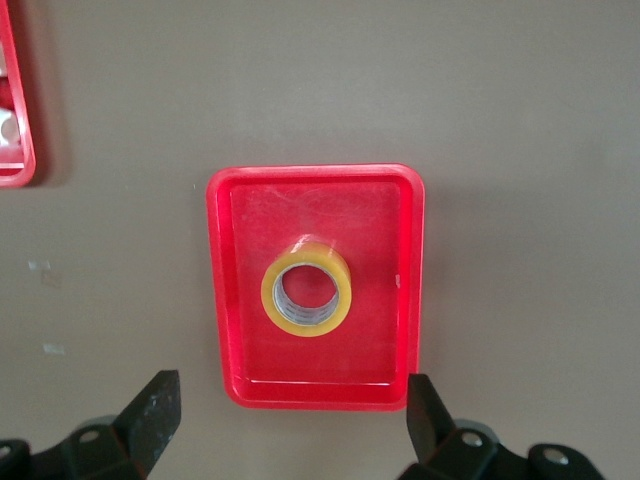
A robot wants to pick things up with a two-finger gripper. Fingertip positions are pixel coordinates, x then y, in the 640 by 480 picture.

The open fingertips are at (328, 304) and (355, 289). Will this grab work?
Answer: No

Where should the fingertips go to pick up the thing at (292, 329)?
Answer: [[326, 292], [357, 301]]

